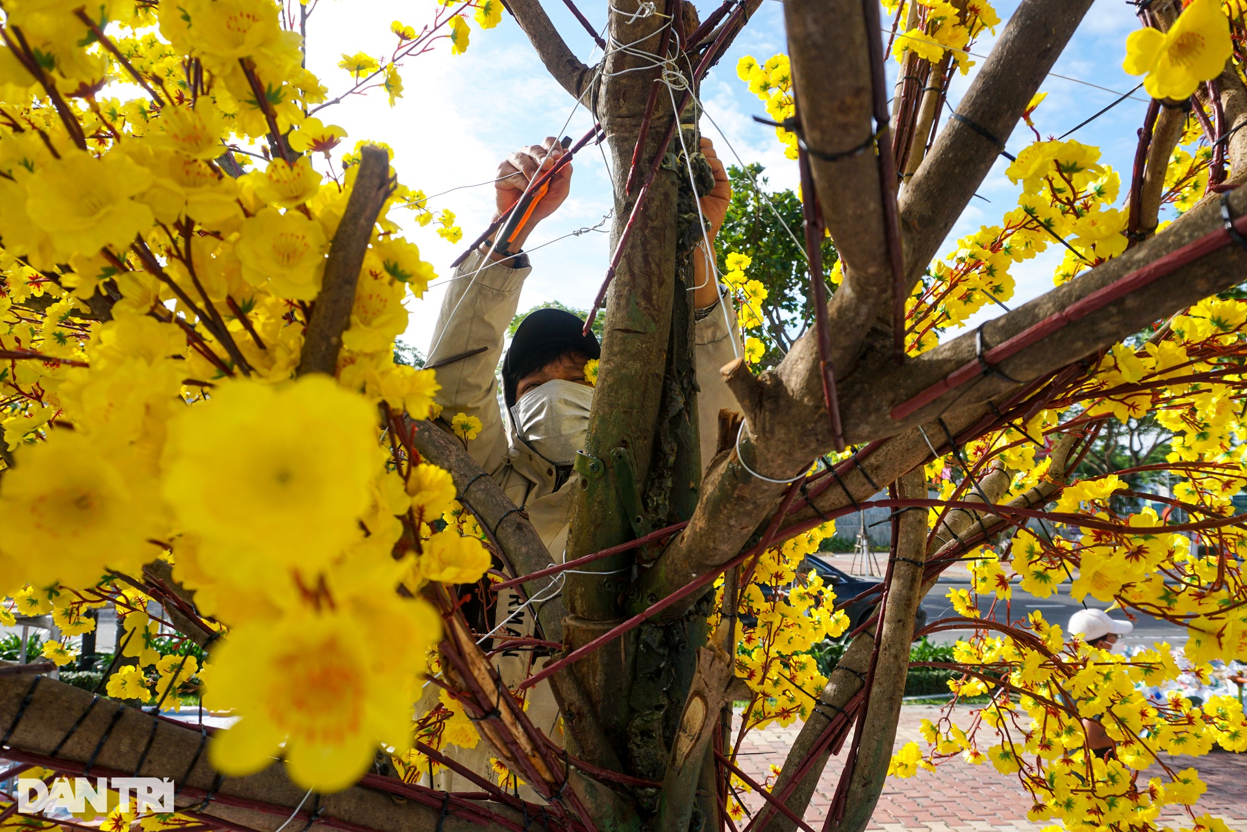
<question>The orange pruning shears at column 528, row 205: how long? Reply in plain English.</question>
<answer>0.18 metres or so.</answer>
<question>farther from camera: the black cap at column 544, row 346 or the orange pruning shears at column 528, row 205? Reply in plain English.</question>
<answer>The black cap sits farther back.</answer>
